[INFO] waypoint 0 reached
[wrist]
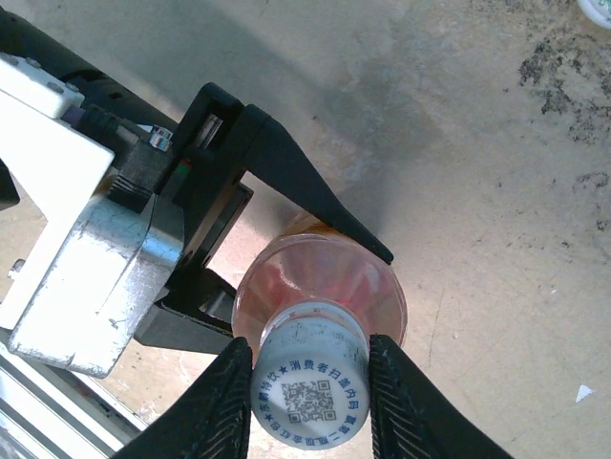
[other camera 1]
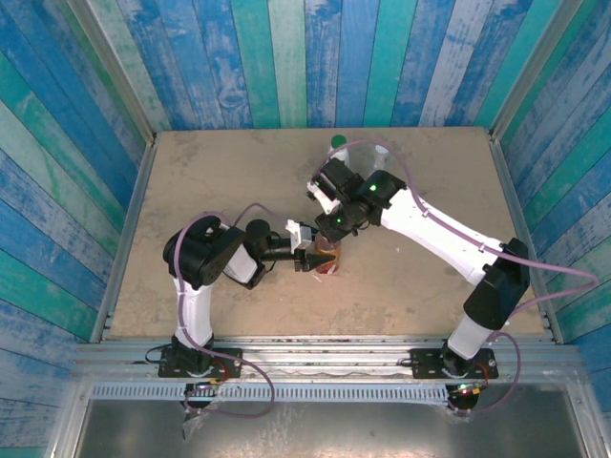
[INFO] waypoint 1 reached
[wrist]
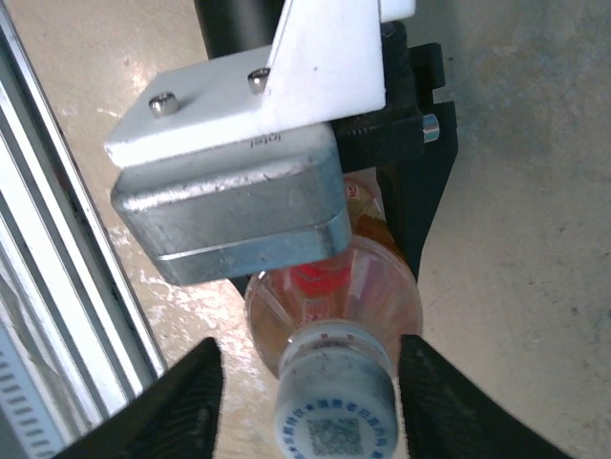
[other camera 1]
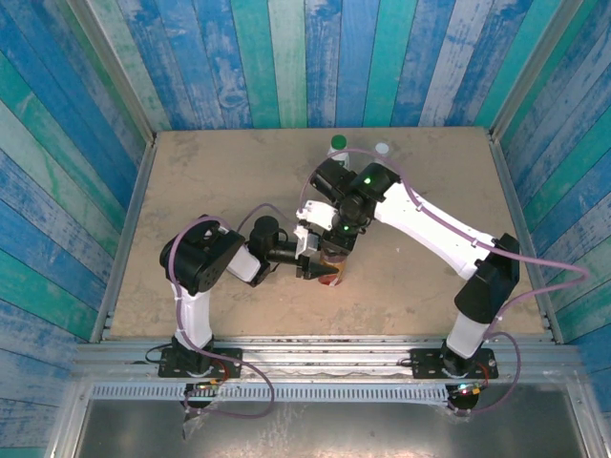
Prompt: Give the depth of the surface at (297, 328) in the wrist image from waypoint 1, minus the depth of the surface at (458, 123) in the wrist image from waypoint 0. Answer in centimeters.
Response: -14.7

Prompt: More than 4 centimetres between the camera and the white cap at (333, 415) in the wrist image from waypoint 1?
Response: Yes

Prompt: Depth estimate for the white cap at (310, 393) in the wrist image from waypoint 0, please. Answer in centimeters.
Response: 9.2

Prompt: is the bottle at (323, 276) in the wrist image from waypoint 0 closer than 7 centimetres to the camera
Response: No

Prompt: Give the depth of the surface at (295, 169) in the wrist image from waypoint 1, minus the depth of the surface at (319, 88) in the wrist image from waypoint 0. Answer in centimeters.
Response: -20.5

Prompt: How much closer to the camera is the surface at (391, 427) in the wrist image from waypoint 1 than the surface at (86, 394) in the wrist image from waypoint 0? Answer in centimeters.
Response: 21.5

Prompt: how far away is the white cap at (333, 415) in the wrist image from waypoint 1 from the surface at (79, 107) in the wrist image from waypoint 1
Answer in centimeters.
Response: 27.4

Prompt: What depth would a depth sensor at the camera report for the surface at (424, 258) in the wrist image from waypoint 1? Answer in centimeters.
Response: 26.7

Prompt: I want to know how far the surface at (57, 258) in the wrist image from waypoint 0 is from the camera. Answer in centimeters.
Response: 8.6

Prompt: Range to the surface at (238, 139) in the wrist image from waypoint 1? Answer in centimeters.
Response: 6.9

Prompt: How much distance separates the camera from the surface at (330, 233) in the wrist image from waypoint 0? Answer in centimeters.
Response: 14.2

